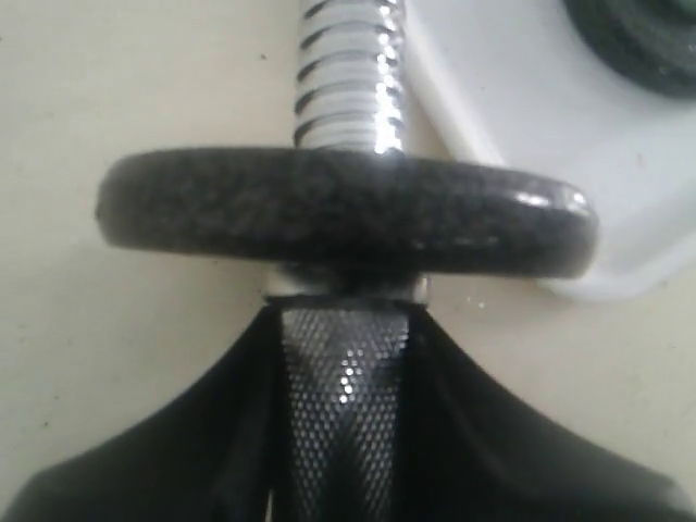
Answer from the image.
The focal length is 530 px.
Depth reading at pixel (672,98)?
7.0 inches

What distance is there between pixel (32,334) and pixel (482,41)?
6.0 inches

Could you estimate how far pixel (179,16) is from the camera?
6.2 inches

How far apart are pixel (616,320) and pixel (150,125) in real space, point to point?
5.8 inches

Judging from the image, how far is pixel (179,16) from pixel (671,246)?
6.4 inches

depth check: pixel (671,246) vs pixel (32,334), which is farther
Pixel (671,246)

